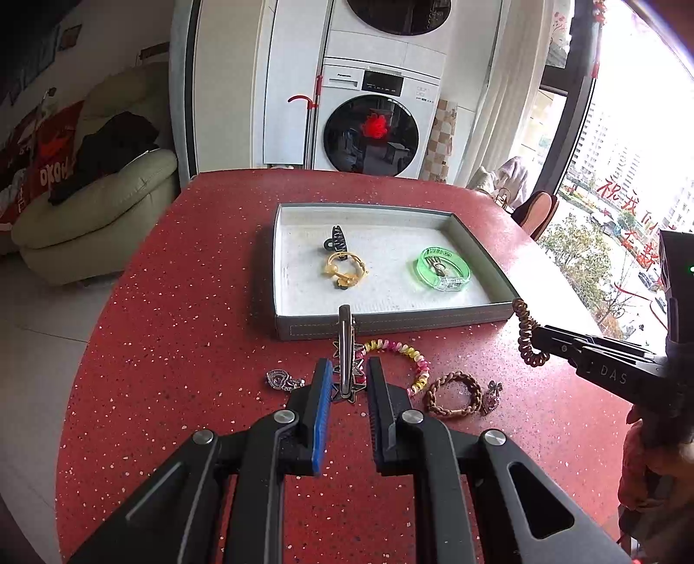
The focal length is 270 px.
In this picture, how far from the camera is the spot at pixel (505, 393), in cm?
23.3 centimeters
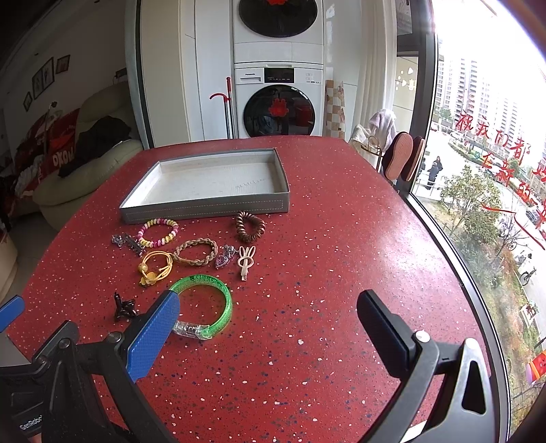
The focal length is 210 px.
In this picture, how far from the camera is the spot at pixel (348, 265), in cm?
24.4 centimeters
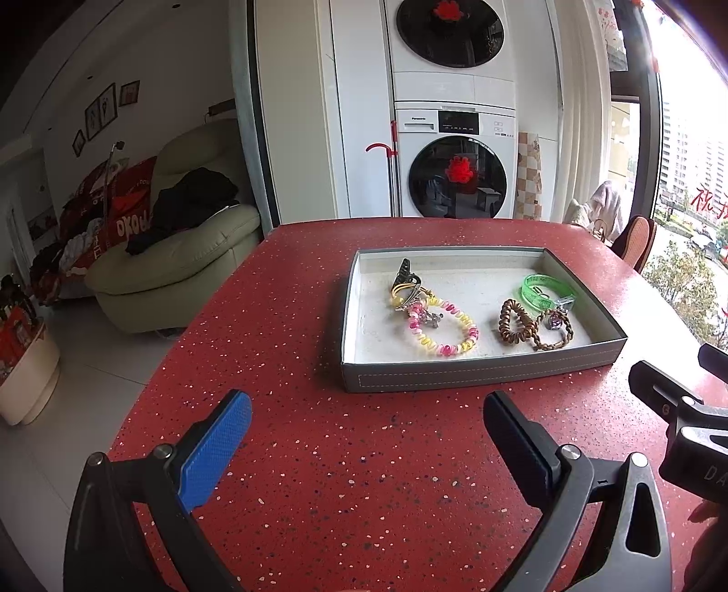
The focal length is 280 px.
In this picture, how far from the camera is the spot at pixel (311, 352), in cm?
27.9 centimeters
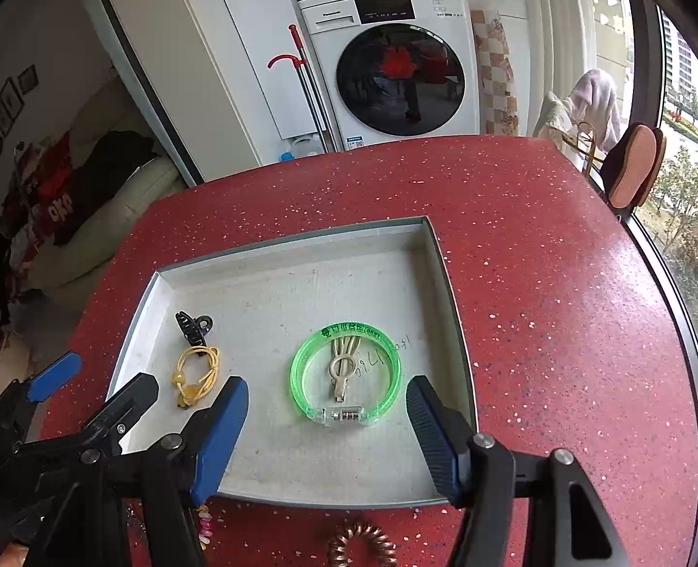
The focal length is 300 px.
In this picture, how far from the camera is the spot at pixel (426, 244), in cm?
25.2 centimeters
